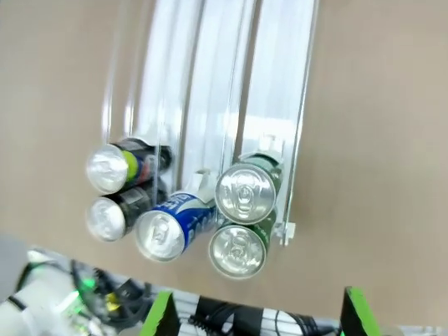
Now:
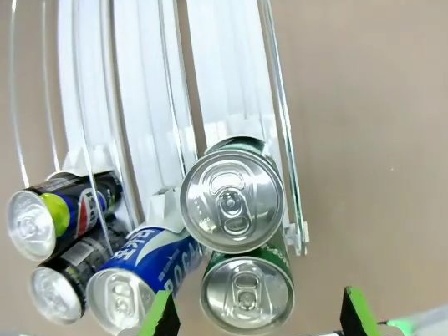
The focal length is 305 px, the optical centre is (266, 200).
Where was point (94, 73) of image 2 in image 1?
[174, 69]
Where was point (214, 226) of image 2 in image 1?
[231, 204]
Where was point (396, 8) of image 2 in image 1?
[412, 84]
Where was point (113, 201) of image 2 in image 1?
[163, 167]
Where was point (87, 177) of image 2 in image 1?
[153, 147]
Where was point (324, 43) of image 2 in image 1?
[347, 98]
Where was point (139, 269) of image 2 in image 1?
[177, 217]
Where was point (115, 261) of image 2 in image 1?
[163, 207]
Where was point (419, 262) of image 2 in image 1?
[373, 281]
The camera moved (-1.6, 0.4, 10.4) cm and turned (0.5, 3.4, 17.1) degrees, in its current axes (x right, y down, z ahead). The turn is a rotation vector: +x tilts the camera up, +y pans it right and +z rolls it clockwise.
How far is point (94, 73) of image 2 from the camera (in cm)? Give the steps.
Match in image 1: (174, 69)
Lens distortion: too large to triangulate
Depth ≈ 25.1 cm
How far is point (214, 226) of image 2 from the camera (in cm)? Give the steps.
Match in image 1: (231, 204)
Lens distortion: small
With the camera's turn undone = (231, 204) rotated by (-0.5, -3.4, -17.1) degrees = (216, 220)
Parallax in y = 220 - 226 = -6 px, too small to triangulate
Depth ≈ 14.6 cm
